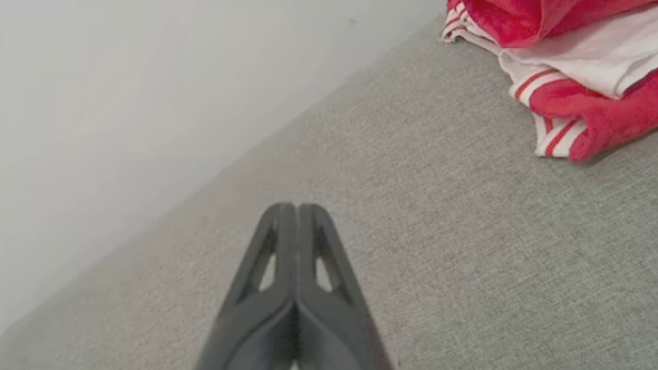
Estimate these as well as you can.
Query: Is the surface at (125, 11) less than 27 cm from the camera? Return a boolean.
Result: False
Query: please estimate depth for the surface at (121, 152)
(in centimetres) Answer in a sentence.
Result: I'd say 67.8 cm.
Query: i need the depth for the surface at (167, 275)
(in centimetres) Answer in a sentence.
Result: It's roughly 35.2 cm from the lens.
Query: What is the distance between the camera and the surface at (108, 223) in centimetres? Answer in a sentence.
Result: It's about 73.2 cm away.
